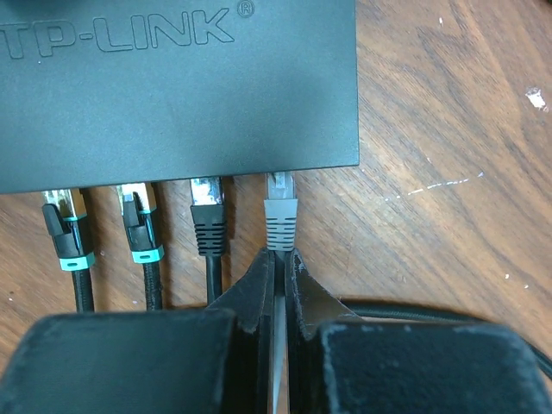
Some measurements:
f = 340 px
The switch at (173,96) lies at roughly 112 mm from the camera.
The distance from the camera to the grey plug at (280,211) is 130 mm.
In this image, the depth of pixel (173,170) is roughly 118 mm.
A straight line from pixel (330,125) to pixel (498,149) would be 83 mm long.
